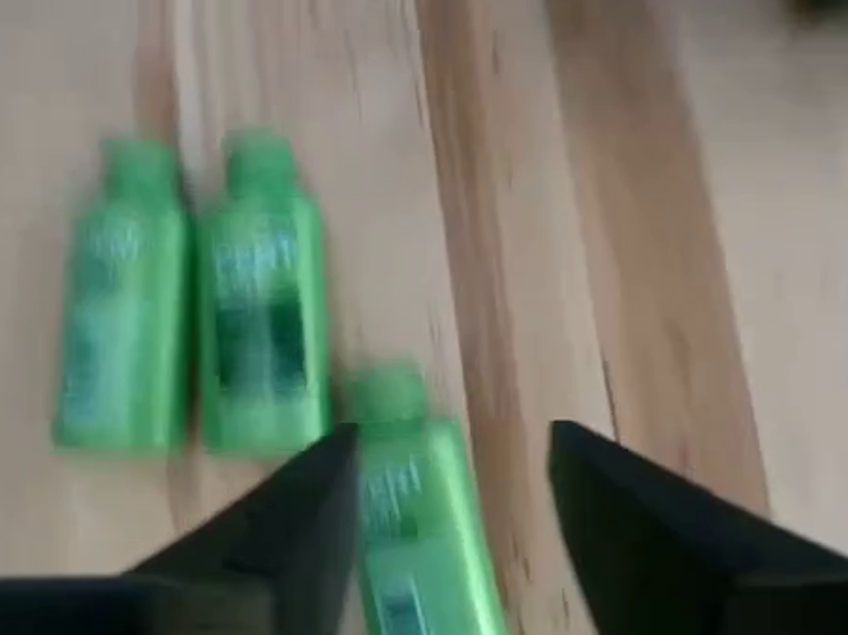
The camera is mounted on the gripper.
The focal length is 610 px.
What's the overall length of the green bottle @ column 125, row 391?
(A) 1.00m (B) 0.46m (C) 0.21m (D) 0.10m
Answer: D
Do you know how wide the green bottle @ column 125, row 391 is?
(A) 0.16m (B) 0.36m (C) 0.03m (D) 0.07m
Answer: C
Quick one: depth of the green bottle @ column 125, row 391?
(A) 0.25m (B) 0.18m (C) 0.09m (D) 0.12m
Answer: B
